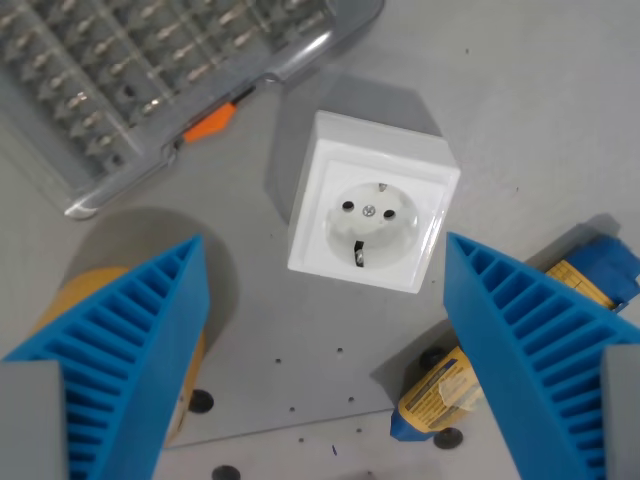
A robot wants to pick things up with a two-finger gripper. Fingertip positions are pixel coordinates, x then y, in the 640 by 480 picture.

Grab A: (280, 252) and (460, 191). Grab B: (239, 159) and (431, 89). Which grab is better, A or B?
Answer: A

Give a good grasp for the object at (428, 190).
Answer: [[277, 177], [451, 216]]

